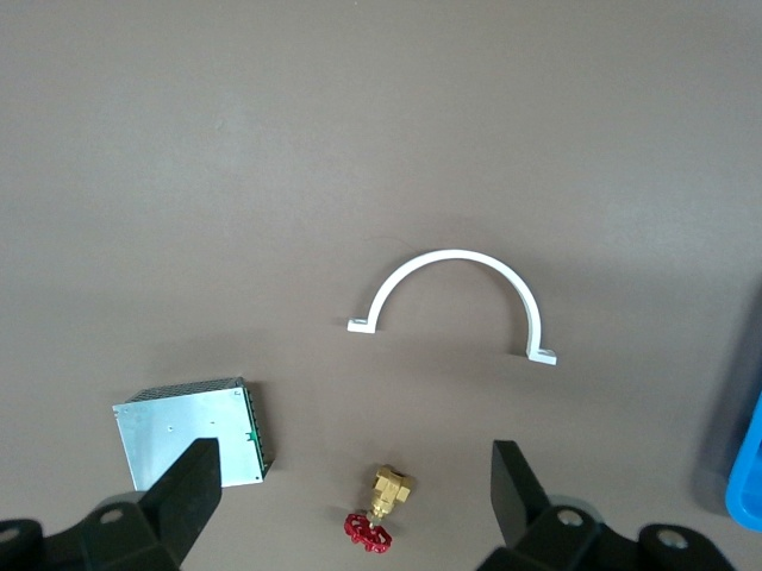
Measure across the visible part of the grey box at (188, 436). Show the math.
True span ≈ 13.1 cm
Endpoints: (124, 445), (257, 428)
Span in pixels = sqrt((257 - 124)^2 + (445 - 428)^2) = 134 px
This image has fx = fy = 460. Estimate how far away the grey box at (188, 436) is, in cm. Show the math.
Depth = focal length * true span / span in pixels = 460 * 13.1 / 134 = 45.0 cm
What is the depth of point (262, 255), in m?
0.45
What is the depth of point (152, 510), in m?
0.11
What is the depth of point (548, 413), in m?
0.46
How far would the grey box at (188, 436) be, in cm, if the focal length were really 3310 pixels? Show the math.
Depth = focal length * true span / span in pixels = 3310 * 13.1 / 134 = 323.6 cm
